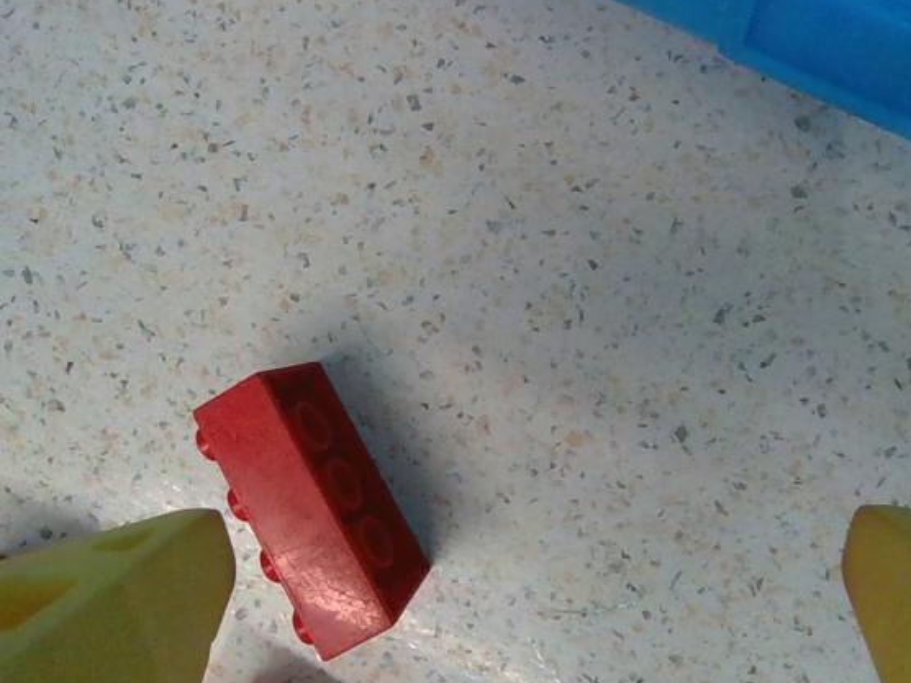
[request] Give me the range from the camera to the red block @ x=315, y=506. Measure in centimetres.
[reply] 14.1 centimetres
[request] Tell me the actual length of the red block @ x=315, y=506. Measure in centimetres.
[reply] 6.3 centimetres
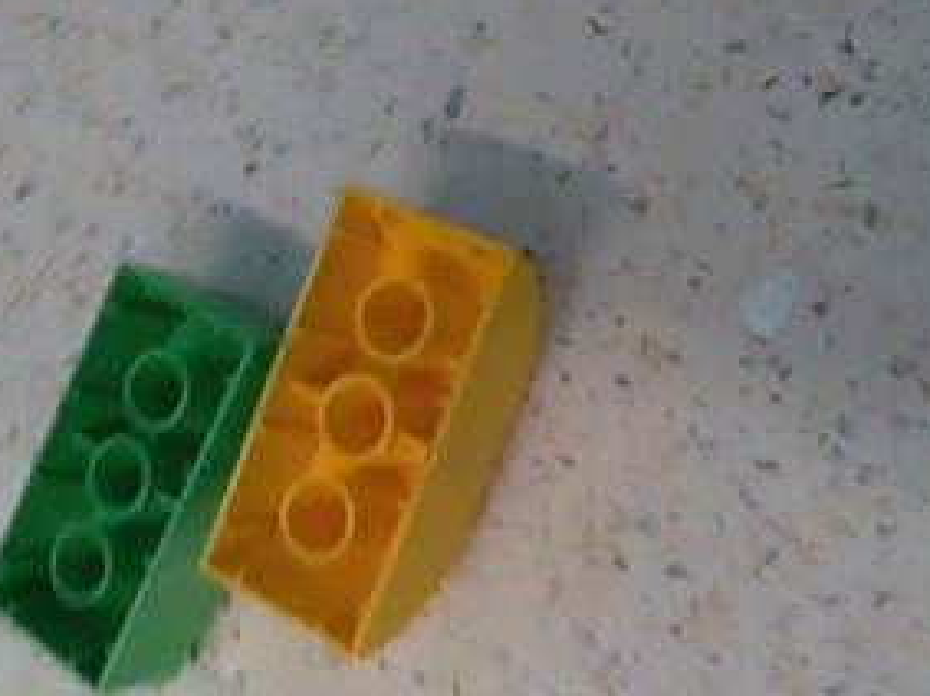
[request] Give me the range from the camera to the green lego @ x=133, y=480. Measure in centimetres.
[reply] 21.4 centimetres
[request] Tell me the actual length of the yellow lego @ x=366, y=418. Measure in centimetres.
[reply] 6.3 centimetres
